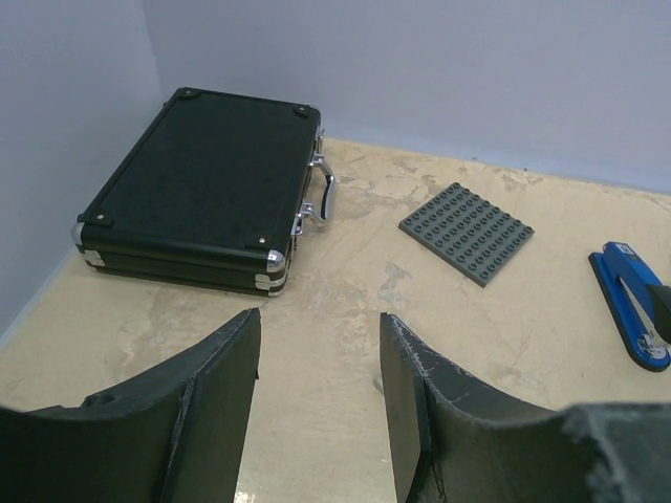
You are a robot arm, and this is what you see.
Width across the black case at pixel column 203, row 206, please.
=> 24.0 centimeters
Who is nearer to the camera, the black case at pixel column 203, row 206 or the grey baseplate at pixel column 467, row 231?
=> the black case
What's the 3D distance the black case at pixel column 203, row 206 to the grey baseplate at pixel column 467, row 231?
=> 31.3 centimeters
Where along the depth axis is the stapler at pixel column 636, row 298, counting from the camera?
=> 42.7 centimeters
